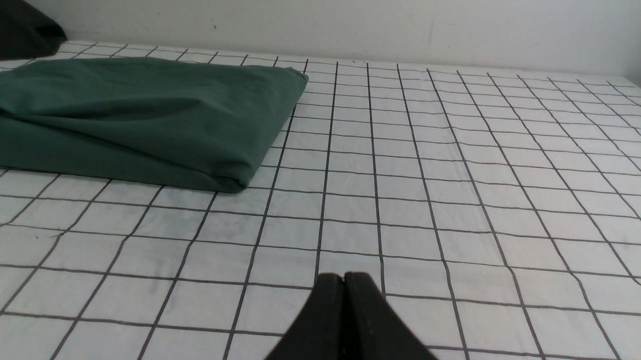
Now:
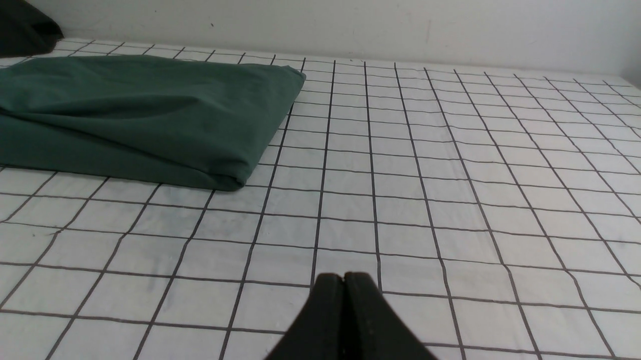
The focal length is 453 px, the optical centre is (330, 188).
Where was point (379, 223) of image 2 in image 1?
[382, 225]
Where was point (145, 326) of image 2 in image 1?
[148, 328]
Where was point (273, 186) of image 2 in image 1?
[276, 188]
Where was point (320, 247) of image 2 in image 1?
[323, 249]
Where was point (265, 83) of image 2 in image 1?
[268, 84]
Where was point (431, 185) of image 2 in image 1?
[434, 186]
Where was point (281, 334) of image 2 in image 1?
[282, 336]
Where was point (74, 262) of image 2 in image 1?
[77, 264]
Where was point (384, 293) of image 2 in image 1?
[388, 295]
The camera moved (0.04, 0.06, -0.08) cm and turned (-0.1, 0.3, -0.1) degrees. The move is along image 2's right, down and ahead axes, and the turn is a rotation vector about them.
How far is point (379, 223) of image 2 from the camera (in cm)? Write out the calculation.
Same point in image 1: (382, 225)
Lens distortion: small
With the camera's turn undone = (382, 225) rotated by (0.1, -0.3, 0.1) degrees = (380, 224)
Shift in x = 380 - 379 = 1 px, too small to triangulate
Estimated depth ≈ 38.1 cm
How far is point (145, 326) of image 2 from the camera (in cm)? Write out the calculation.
Same point in image 1: (148, 328)
Lens distortion: small
With the camera's turn undone = (148, 328) rotated by (0.1, -0.3, 0.1) degrees = (145, 327)
Shift in y = 327 - 326 = 1 px, too small to triangulate
Estimated depth ≈ 27.7 cm
